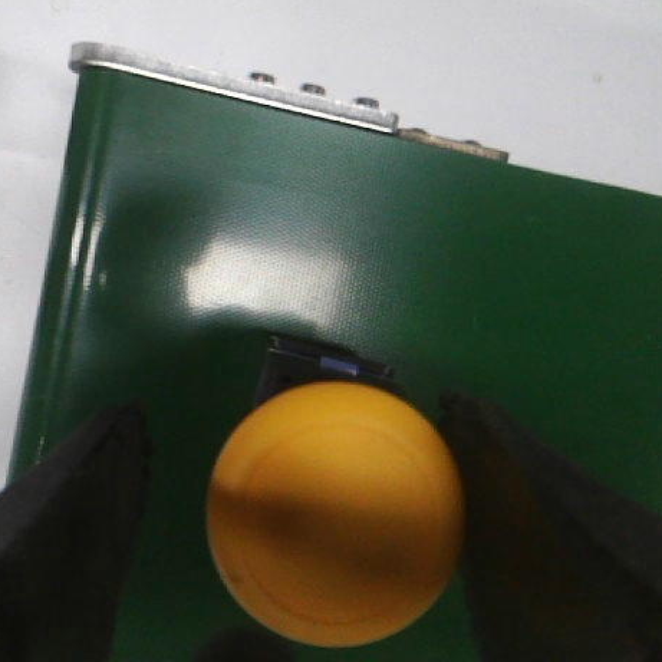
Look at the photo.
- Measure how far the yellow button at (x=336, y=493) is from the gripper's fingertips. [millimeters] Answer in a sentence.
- The distance separating the yellow button at (x=336, y=493) from the fingertips is 14 millimeters.
